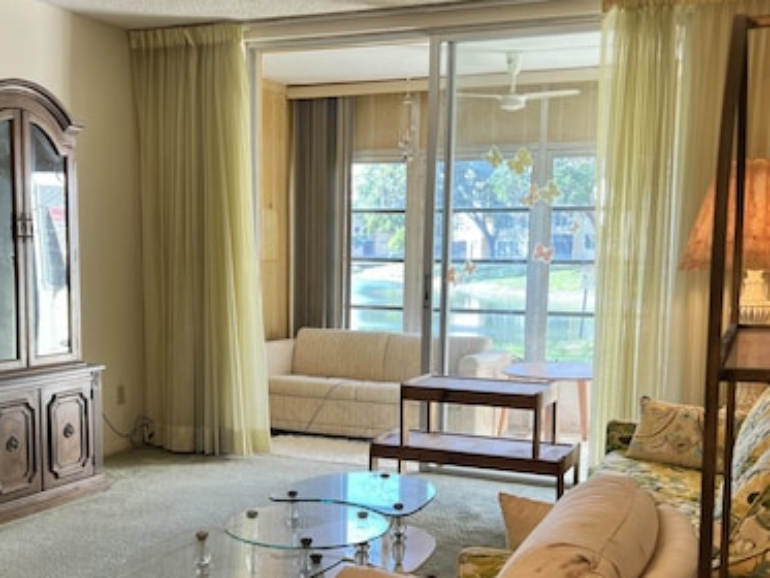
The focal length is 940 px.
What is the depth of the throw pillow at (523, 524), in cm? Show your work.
Endpoints: (513, 494), (513, 551)
True size ≈ 13.3 cm
Apparent size = 551 − 494 = 57 px
Depth = focal length × true size / apparent size = 940 × 13.3 / 57 = 219.3 cm
